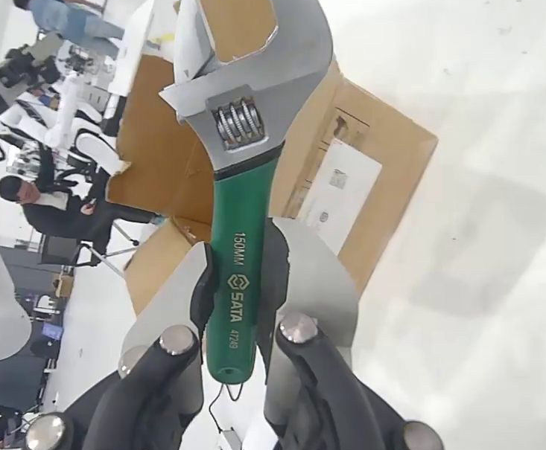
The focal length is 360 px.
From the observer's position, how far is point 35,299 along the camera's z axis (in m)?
4.747

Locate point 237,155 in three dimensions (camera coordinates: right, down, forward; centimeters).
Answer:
(-1.2, -2.1, 11.3)

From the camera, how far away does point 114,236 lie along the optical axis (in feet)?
10.719

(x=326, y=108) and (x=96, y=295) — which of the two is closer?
(x=326, y=108)

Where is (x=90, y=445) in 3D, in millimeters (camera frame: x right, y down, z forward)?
(-34, 41, 60)

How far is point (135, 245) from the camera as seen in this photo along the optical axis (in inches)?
118.07

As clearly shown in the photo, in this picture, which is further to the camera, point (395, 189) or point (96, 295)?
point (96, 295)

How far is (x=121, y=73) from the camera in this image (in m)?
2.278

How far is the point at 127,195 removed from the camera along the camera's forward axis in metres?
0.553

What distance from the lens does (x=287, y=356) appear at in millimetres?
81

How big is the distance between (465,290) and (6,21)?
25.233ft

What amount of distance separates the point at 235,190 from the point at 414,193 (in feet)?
1.163

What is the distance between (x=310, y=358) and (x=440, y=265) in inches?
13.39

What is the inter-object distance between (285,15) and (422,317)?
35.0 cm

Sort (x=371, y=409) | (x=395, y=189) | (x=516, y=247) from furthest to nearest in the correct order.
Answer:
(x=395, y=189), (x=516, y=247), (x=371, y=409)

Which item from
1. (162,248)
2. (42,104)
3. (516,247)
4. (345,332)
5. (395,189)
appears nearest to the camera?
(345,332)

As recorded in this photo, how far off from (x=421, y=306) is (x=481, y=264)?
7.3 centimetres

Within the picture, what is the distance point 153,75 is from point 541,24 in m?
0.469

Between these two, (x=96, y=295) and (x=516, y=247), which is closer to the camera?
(x=516, y=247)

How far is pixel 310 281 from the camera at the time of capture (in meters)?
0.098

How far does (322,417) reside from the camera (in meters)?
0.071

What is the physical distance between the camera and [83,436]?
67 millimetres

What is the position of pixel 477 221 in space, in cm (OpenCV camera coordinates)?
(19.8, -0.3, 35.9)
